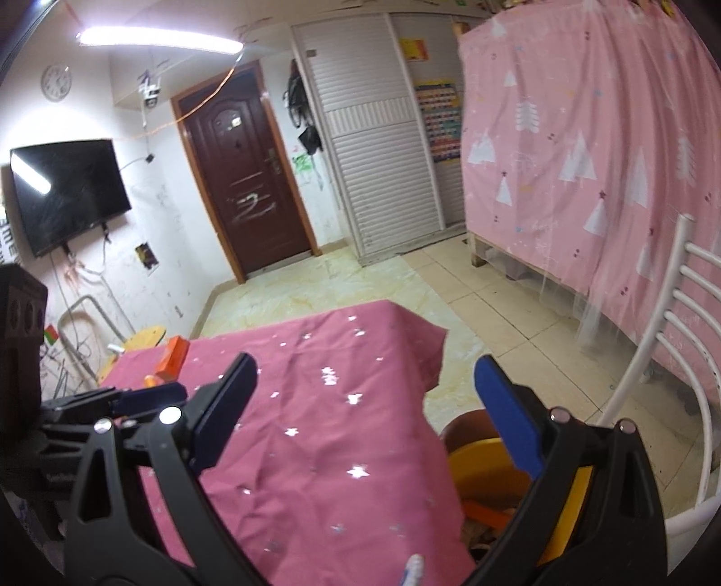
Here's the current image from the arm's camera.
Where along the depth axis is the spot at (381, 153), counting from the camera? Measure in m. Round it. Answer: 1.87 m
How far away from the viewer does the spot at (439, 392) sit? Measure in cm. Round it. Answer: 106 cm
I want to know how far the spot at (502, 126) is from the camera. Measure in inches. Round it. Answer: 44 in
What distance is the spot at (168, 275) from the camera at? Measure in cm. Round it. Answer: 178 cm
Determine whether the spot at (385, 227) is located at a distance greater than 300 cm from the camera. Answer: No
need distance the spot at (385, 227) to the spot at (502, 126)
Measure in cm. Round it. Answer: 120 cm
